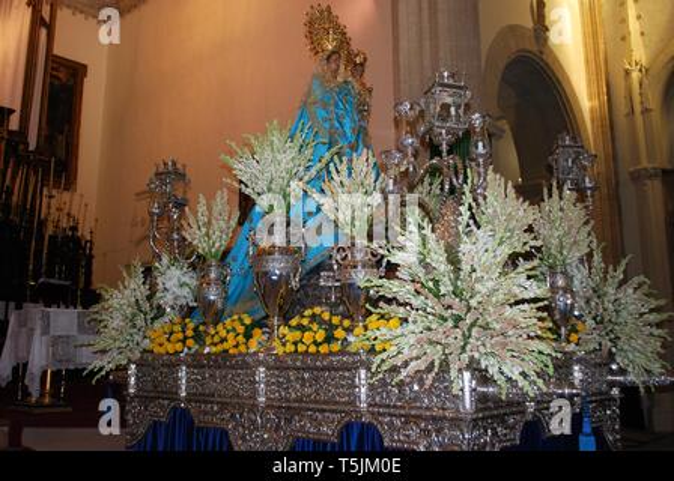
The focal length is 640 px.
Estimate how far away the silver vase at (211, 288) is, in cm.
385.0
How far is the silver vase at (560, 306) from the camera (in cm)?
329.9
